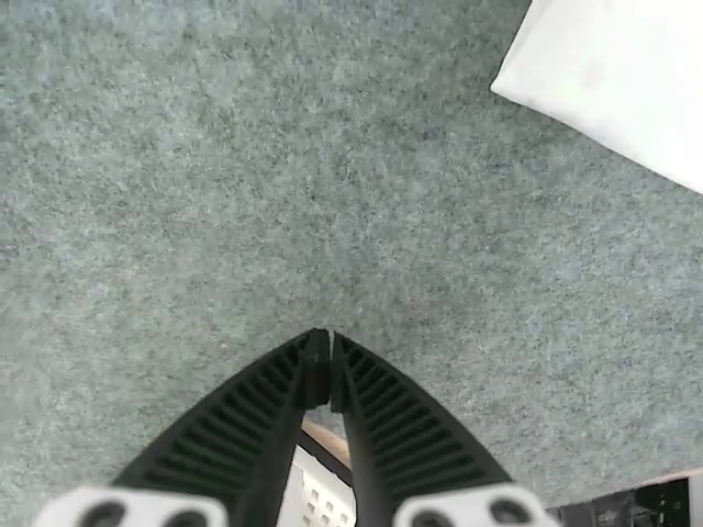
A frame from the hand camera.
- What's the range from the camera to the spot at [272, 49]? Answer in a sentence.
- The spot at [272, 49] has a depth from the camera of 20.4 cm.
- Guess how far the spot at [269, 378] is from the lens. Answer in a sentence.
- The spot at [269, 378] has a depth from the camera of 11.6 cm.
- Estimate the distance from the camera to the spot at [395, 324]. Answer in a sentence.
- As far as I can tell, the spot at [395, 324] is 24.3 cm from the camera.
